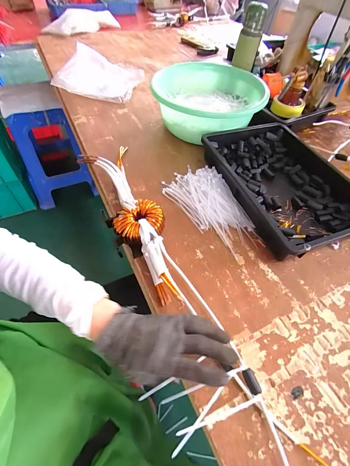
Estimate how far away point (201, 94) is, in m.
0.606
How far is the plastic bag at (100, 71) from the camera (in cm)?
78.3
